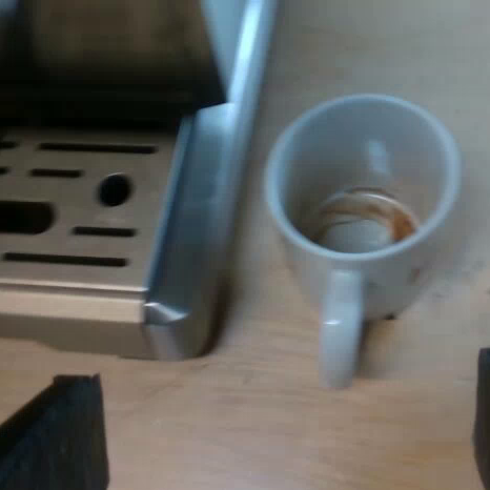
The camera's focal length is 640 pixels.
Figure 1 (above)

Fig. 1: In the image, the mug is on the right.
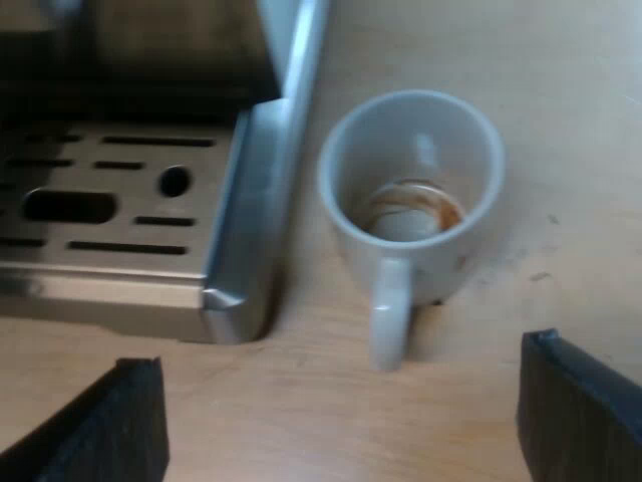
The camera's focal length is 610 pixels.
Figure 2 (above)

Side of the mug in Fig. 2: right.
